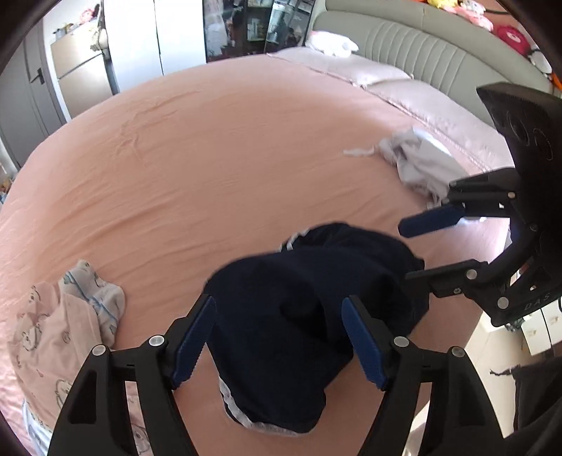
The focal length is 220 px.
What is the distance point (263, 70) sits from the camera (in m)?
0.714

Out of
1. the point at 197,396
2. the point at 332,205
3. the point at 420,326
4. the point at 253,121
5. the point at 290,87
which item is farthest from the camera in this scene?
the point at 290,87

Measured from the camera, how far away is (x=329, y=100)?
1.742ft

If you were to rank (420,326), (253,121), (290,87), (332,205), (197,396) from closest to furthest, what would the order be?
(197,396) < (420,326) < (332,205) < (253,121) < (290,87)

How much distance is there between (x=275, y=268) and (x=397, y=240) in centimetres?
13.3

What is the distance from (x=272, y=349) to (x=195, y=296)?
113 mm

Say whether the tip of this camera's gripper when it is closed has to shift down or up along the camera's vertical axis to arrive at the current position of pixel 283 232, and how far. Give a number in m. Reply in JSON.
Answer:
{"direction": "up", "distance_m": 0.042}

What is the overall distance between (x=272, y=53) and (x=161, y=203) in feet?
4.264

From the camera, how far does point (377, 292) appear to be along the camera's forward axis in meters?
0.157

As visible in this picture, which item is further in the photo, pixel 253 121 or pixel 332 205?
pixel 253 121

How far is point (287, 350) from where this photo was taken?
0.463 ft

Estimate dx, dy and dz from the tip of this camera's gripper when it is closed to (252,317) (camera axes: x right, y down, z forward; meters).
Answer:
(-0.020, 0.026, 0.029)

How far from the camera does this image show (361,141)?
1.309 ft

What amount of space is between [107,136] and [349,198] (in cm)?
64.4

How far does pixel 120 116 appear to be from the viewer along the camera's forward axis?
48.8cm

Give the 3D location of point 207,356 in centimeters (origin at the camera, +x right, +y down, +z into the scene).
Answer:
(-6.9, 11.5, 18.0)

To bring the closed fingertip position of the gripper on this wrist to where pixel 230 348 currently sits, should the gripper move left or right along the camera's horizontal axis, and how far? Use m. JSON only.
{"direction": "left", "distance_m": 0.037}

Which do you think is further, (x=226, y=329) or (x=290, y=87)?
(x=290, y=87)

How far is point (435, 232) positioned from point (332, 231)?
19.4 cm

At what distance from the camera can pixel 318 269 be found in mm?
172

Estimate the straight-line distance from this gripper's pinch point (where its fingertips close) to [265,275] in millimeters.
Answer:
52

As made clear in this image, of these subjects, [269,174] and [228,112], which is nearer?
[269,174]

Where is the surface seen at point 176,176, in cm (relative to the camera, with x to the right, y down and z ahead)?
(-16.7, -10.3, 31.8)

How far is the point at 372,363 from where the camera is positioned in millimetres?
69

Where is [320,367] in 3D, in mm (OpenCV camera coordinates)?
(31, 94, 136)

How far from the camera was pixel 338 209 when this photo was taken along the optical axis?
0.951 feet

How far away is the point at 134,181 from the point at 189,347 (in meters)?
0.355
